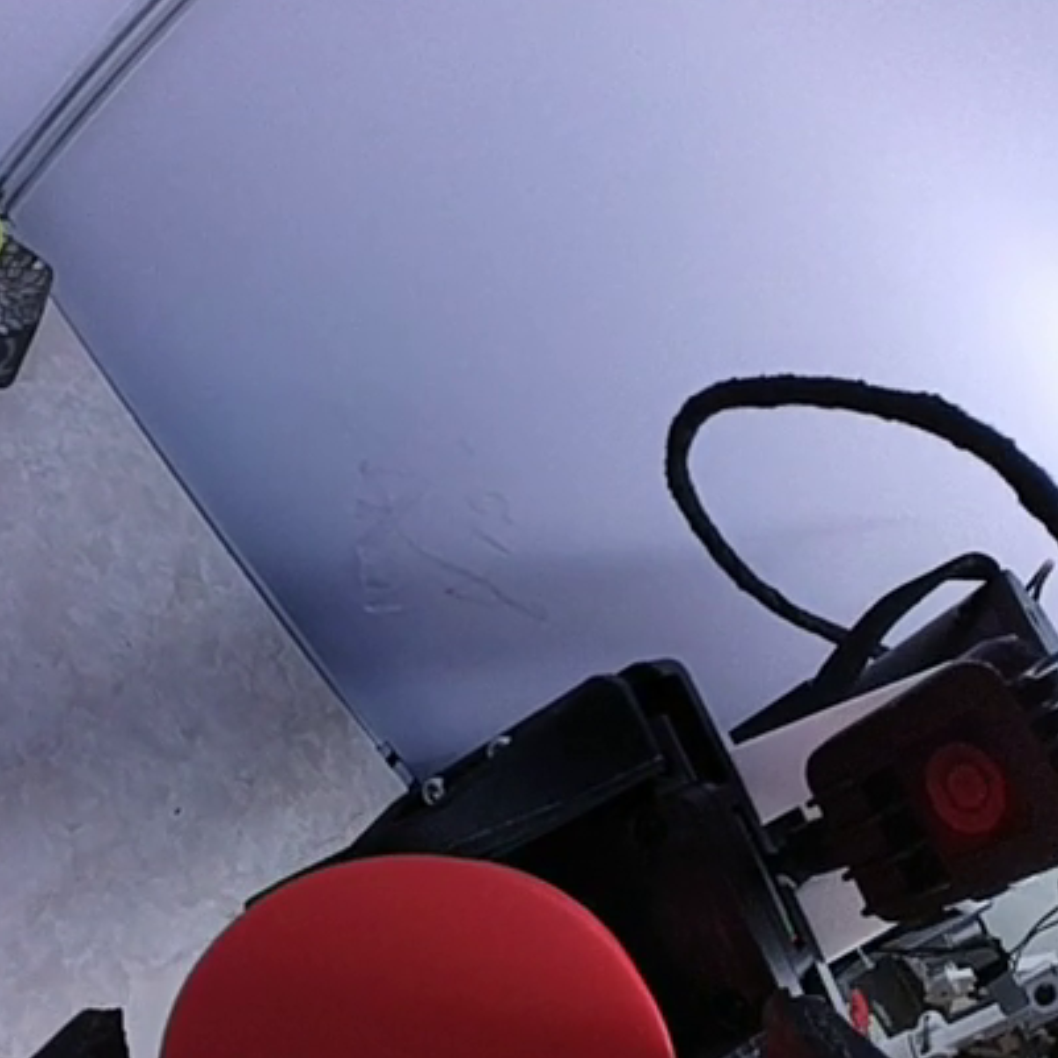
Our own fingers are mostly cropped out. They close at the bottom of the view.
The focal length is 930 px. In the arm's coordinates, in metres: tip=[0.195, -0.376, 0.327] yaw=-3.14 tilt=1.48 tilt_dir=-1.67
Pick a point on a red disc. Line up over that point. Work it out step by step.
Red disc: at (415, 1040)
Where the gripper would land: left of the picture
Gap right in the picture: about -0.016 m, after correcting for the viewing angle (in raw pixels, the point is right of the landing spot)
Gap up in the picture: about -0.008 m
Picture right, in the arm's axes = (cos(yaw), sin(yaw)) = (cos(-3.14), sin(-3.14)) = (-1.000, -0.002)
Picture up, in the arm's axes = (-sin(yaw), cos(yaw)) = (0.002, -1.000)
Move = gap right * picture right + gap up * picture up = -0.016 * (-1.000, -0.002) + (-0.008) * (0.002, -1.000) = (0.016, 0.008) m
New position = tip + move = (0.195, -0.376) + (0.016, 0.008) = (0.211, -0.368) m
Distance to move = sqrt(0.016^2 + 0.008^2) = 0.018 m
Lined up before moving (within 0.02 m)? 0.018 < 0.02, so yes
